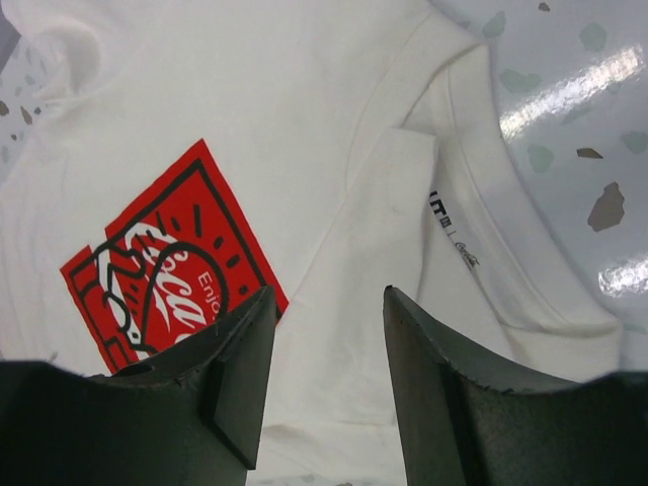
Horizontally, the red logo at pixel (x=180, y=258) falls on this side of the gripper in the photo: left
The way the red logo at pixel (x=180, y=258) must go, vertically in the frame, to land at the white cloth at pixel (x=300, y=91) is up.
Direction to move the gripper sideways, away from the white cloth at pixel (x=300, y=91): right.
